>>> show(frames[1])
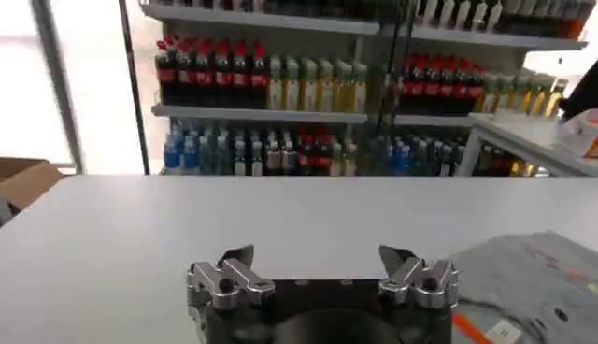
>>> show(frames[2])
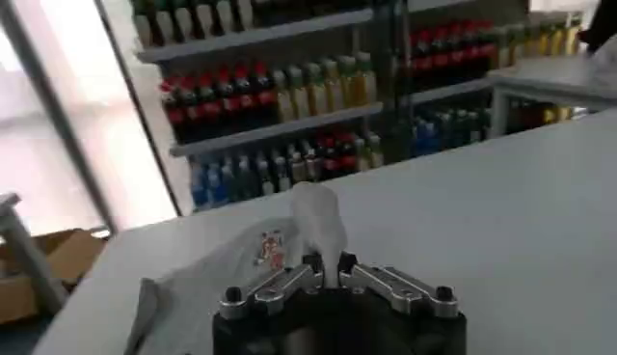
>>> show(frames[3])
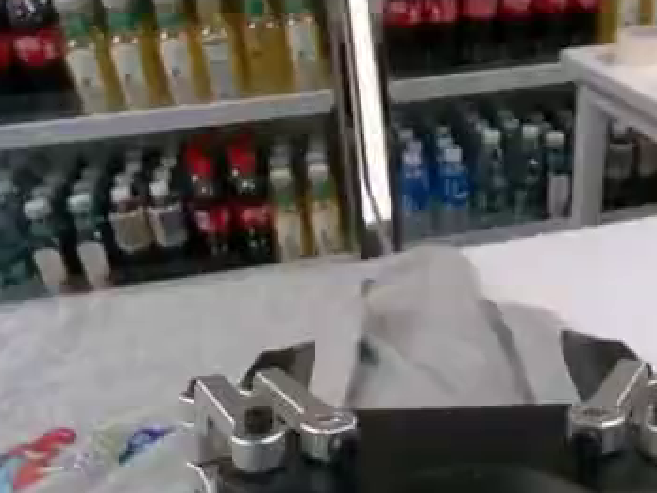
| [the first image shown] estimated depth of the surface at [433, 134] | 1.615 metres |
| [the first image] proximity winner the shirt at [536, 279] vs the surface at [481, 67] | The shirt at [536, 279] |
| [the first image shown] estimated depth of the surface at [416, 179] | 0.624 metres |
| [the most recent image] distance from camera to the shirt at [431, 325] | 0.370 metres |
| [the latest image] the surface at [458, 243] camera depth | 1.223 metres |
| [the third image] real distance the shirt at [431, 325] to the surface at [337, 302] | 0.066 metres |
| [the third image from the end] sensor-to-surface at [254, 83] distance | 1.240 metres |
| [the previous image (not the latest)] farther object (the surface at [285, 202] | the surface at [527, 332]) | The surface at [285, 202] |
